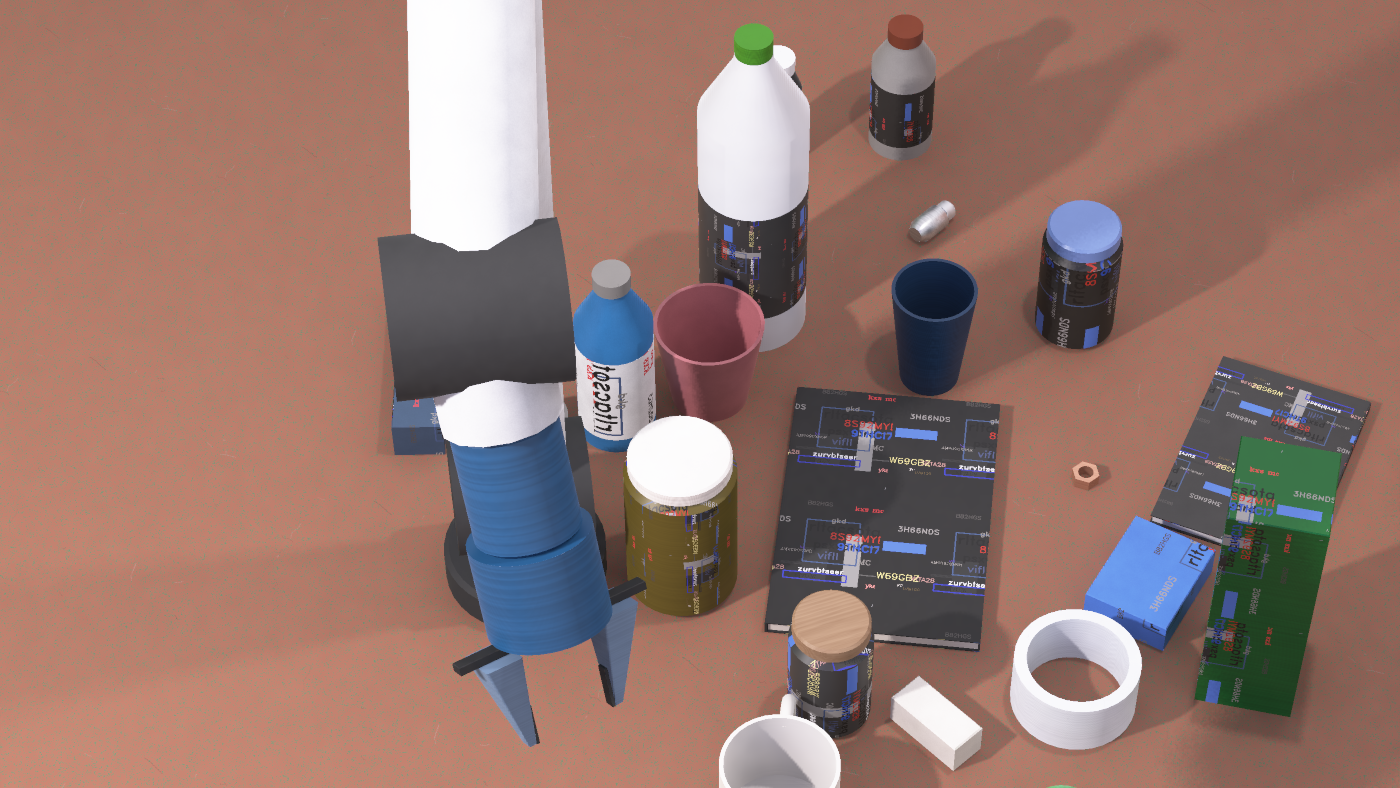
Operator: The jar at (1079, 274) — depth? Answer in meters.
Robot: 2.6 m
Operator: Give me the direct distance from the jar at (1079, 274) to the cup at (709, 348). Answer in meters.
Robot: 0.3 m
Operator: Of the cup at (709, 348) and pixel (529, 498), which lies nearer to the camera?
Robot: Pixel (529, 498)
Operator: How far back from the lens is the bottle at (614, 359)? Answer in meters.
Robot: 2.5 m
Operator: For this image, determine the depth of pixel (857, 421). Answer in meters.
Robot: 2.6 m
Operator: depth of pixel (607, 79)
Answer in meters.
Robot: 2.9 m
Operator: I want to know how far the bottle at (614, 359) is from pixel (992, 150). Answer in meters.
Robot: 0.5 m
Operator: In this picture, how far from the camera is pixel (1036, 655)? Answer in meters.
Robot: 2.4 m
